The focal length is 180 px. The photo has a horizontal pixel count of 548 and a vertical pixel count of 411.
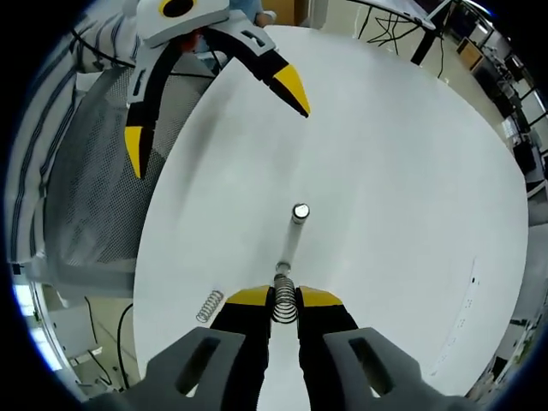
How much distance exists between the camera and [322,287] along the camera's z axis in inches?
7.67

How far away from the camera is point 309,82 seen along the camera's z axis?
9.55 inches

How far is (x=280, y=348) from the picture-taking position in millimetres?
183

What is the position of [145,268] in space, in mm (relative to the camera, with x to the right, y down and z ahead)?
(-206, 89, 208)

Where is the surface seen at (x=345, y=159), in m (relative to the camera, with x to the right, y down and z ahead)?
(0.083, -0.064, 0.218)

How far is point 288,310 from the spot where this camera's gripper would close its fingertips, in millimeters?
27

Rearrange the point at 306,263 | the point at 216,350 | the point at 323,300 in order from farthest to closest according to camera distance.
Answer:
the point at 306,263
the point at 323,300
the point at 216,350

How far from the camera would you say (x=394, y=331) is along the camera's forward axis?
176 mm

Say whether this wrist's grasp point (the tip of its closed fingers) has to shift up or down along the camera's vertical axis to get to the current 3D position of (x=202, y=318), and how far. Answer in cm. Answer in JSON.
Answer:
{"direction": "down", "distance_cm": 8.2}

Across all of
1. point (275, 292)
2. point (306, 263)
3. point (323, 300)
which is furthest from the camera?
point (306, 263)

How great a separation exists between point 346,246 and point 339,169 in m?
0.094

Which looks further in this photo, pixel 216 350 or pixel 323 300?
pixel 323 300

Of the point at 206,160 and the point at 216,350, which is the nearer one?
the point at 216,350

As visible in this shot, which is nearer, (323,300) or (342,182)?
(323,300)

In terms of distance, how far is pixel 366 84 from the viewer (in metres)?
0.240

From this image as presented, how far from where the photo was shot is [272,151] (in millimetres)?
224

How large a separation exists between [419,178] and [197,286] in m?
0.345

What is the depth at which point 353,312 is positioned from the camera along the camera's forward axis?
187 mm

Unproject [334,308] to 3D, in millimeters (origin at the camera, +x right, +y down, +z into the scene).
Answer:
(26, 50, 78)

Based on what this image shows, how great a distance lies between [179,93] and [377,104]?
0.332 m

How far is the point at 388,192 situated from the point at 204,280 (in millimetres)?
262

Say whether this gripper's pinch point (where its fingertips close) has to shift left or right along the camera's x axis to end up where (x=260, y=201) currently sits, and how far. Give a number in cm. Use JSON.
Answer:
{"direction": "left", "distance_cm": 2.8}

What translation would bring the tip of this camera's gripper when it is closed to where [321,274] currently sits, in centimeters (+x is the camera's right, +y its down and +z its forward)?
(4.3, 1.3, 7.2)

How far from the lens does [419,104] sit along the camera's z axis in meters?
0.232

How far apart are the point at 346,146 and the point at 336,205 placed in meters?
0.082

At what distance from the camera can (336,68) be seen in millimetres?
248

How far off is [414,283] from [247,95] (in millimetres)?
375
